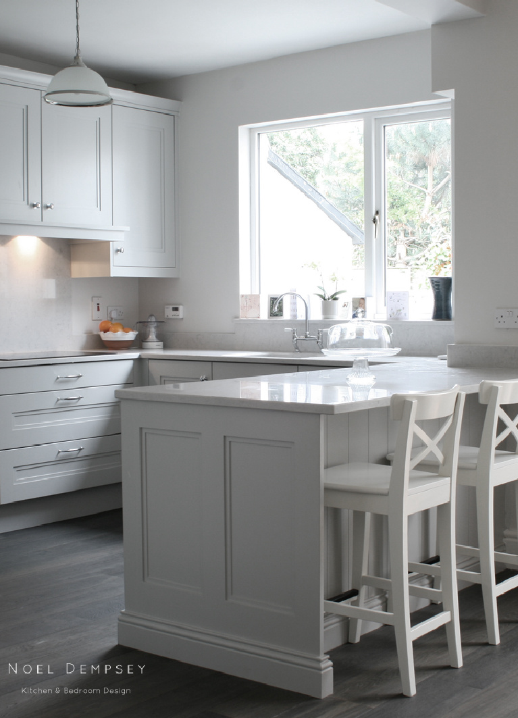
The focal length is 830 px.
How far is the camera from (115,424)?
4.52 metres

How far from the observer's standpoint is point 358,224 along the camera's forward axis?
4.68 m

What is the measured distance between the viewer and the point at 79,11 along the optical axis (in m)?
3.93

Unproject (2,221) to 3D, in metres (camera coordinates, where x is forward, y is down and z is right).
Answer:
(4.23, -0.70, -1.31)

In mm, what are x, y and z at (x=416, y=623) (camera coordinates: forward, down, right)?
(2807, 897, 533)

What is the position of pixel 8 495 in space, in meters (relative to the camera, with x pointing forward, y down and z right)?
(4.01, 0.66, -1.21)

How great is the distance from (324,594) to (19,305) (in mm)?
2906

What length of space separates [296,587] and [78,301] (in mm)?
3210

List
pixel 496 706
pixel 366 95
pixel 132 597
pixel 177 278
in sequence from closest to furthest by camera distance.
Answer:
pixel 496 706 < pixel 132 597 < pixel 366 95 < pixel 177 278

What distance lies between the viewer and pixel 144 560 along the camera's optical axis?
2.59 m

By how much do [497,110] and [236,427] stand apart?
1.90 metres

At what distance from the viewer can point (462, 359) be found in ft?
11.7

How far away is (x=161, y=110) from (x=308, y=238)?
4.00 feet

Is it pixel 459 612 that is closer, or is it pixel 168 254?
pixel 459 612

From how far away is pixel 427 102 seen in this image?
4270 mm

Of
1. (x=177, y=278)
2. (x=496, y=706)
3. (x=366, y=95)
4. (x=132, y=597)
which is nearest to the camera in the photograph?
(x=496, y=706)

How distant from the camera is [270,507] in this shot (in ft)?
7.61

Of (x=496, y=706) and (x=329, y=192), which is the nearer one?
(x=496, y=706)

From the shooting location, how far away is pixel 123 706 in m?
2.20

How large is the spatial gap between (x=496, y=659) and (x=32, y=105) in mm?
3479

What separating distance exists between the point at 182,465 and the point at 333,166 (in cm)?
274

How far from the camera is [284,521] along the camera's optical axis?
2299 millimetres

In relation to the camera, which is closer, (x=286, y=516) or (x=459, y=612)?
(x=286, y=516)
